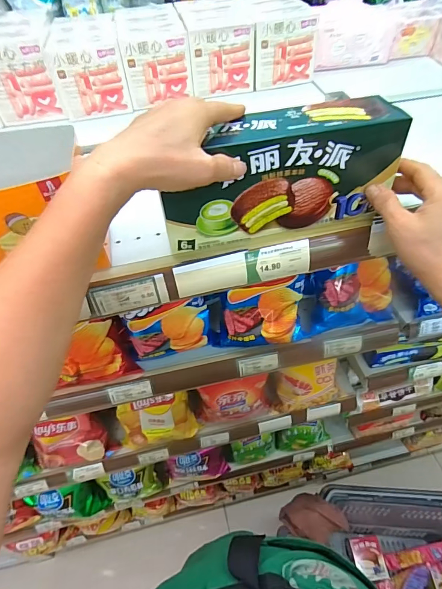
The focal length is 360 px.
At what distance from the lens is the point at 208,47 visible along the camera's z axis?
0.585m

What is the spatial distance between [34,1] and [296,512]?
1976 mm

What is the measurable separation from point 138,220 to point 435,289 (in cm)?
31.7

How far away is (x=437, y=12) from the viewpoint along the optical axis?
670 mm

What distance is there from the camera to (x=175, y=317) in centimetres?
45.8

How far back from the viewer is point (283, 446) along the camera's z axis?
3.103 ft

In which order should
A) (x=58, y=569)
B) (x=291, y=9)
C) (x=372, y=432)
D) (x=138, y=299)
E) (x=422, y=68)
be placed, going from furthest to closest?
(x=58, y=569)
(x=372, y=432)
(x=422, y=68)
(x=291, y=9)
(x=138, y=299)

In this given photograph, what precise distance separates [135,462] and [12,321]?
603 millimetres

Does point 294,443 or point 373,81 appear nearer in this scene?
point 373,81

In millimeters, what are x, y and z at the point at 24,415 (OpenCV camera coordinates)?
(-127, 79, 231)

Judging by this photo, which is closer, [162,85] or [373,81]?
[162,85]

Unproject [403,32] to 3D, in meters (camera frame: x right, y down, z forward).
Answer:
(0.347, -0.499, 0.679)

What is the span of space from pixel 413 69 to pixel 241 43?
361 millimetres

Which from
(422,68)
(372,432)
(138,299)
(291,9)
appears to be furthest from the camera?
(372,432)

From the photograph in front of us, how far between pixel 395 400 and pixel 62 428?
72.1 cm

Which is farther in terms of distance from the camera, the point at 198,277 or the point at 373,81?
the point at 373,81

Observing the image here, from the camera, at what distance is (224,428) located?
72.4 centimetres

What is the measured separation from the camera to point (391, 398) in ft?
2.742

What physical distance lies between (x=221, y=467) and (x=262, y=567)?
58.3 centimetres

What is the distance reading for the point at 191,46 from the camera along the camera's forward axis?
0.580m

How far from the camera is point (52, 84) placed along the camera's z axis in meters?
0.582

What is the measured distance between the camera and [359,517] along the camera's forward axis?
3.628 feet

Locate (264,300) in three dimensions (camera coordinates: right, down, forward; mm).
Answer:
(56, 7, 465)
